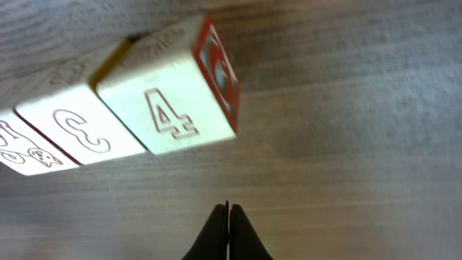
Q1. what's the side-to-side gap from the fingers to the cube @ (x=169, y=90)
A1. It comes to 1.5cm to the left.

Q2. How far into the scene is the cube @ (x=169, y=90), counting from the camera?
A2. Approximately 6.0cm.

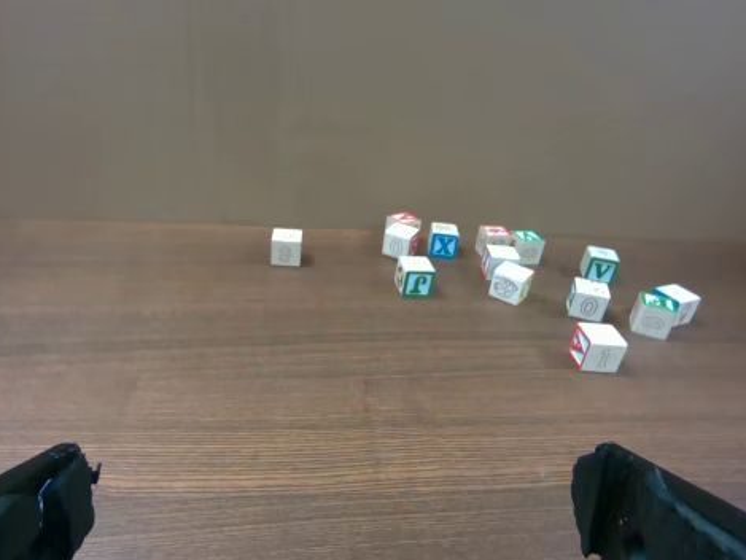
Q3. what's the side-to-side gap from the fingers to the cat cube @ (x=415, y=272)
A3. It comes to 7.1cm to the right.

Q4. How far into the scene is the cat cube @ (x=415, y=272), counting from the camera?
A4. Approximately 49.8cm.

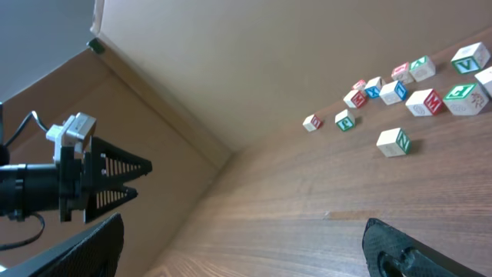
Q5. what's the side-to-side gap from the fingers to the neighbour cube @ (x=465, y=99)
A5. It comes to 28.2cm to the right.

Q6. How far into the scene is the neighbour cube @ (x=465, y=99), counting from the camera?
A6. Approximately 31.6cm.

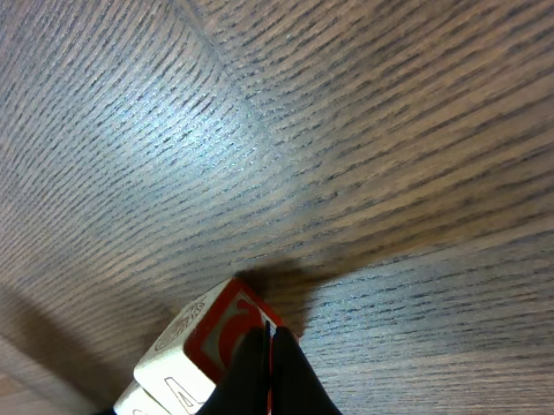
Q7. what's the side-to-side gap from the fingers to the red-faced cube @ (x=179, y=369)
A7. It comes to 2.2cm to the left.

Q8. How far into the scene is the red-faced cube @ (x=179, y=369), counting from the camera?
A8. Approximately 9.2cm.

